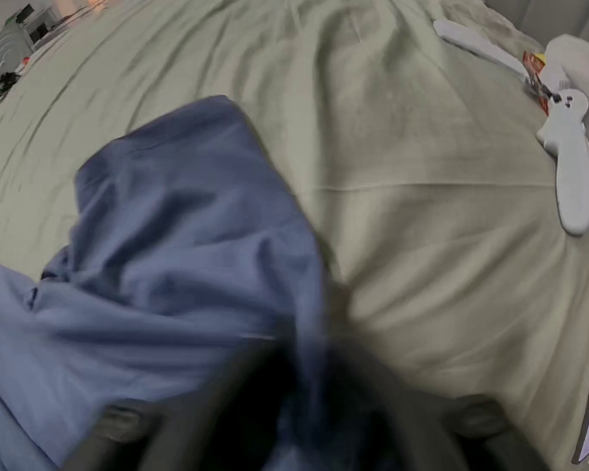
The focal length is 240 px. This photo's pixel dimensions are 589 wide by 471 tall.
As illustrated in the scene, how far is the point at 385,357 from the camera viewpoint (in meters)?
0.102

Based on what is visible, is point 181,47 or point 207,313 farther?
point 181,47

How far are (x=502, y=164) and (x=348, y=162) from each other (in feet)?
0.416

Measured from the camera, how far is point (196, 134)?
0.145 m

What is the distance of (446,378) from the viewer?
0.097 m

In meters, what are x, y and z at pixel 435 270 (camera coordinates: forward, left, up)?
(0.114, -0.074, -0.020)

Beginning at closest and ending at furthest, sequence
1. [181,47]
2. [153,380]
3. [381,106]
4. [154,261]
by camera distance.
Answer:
[153,380]
[154,261]
[381,106]
[181,47]

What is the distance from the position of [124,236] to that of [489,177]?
240 mm

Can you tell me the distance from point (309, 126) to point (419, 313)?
12.7 cm

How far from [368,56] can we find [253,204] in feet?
0.577

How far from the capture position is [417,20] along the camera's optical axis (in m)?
0.209

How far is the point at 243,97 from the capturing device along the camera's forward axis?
0.519 feet

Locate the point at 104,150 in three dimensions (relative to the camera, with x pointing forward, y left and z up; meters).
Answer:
(0.141, 0.145, 0.060)

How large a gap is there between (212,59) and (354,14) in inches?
7.40

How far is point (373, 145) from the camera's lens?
14.0 cm

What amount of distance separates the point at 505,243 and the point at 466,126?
0.318 ft

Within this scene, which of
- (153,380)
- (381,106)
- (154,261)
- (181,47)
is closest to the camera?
(153,380)

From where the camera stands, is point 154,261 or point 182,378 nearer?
point 182,378

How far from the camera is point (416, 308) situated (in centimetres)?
10.9

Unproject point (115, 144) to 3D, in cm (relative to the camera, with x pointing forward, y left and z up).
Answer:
(14.2, 13.4, 6.4)

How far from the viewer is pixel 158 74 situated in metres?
0.178

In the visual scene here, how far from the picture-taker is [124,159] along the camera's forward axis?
14.0 centimetres
